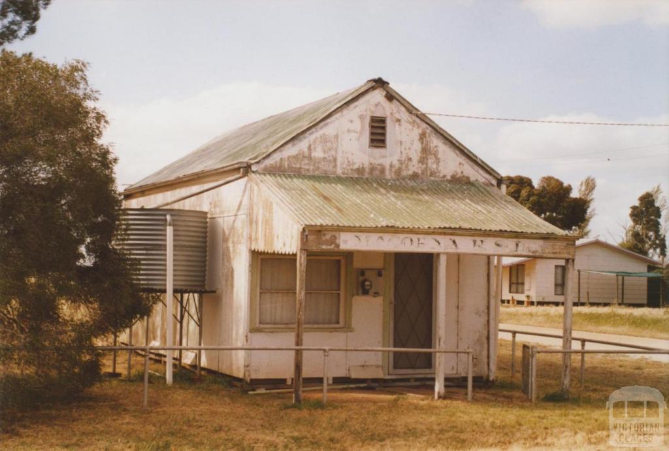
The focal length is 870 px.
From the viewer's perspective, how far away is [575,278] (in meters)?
45.6

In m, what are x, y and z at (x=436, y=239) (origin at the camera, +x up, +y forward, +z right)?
(-0.21, 13.16, 1.55)

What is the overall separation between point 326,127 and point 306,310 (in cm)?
315

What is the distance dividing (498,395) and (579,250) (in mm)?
31125

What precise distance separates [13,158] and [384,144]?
669 centimetres

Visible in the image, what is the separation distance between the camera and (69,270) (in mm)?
11453

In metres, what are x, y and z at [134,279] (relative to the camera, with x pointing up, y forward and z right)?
(-0.86, 13.84, -3.18)

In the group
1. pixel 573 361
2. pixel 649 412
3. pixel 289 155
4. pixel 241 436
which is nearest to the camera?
pixel 241 436

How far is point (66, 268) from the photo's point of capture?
11.4 meters

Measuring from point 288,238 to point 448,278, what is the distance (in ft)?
13.2

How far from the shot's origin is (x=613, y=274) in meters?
41.8

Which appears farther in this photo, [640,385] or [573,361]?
[573,361]

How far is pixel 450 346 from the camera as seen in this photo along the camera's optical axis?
15422 mm

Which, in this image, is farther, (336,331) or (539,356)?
(539,356)

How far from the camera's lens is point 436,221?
1349 cm

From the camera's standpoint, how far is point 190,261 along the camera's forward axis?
15.2 meters

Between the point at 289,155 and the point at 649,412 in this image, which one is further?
the point at 289,155

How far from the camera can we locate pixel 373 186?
1493 centimetres

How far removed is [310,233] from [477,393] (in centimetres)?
438

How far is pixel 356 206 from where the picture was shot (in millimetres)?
13656

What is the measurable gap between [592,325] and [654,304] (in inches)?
639

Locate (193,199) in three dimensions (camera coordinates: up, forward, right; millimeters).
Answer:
(519, 17031, -2772)

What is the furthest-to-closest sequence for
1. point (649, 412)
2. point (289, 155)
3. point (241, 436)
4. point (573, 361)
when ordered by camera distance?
point (573, 361) → point (289, 155) → point (649, 412) → point (241, 436)
